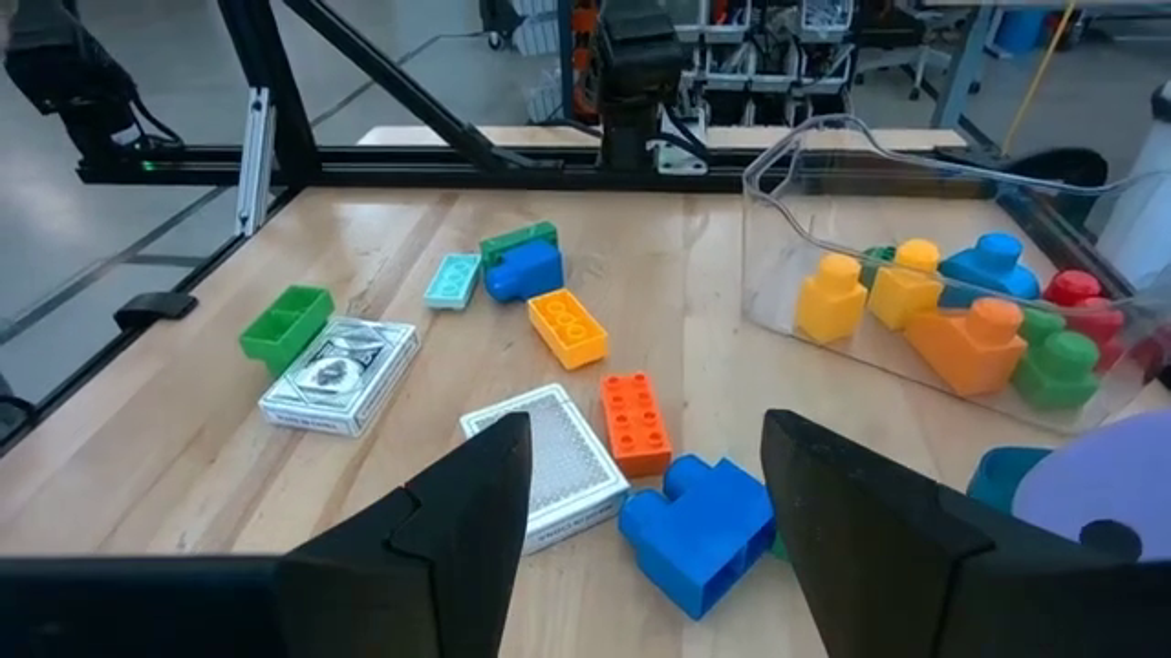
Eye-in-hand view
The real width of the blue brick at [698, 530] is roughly 69 mm.
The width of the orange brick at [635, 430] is 30 mm.
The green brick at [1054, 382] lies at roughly 337 mm from the camera.
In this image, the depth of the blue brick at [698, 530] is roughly 271 mm.
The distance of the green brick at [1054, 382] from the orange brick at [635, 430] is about 245 mm.
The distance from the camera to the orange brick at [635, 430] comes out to 337 mm.
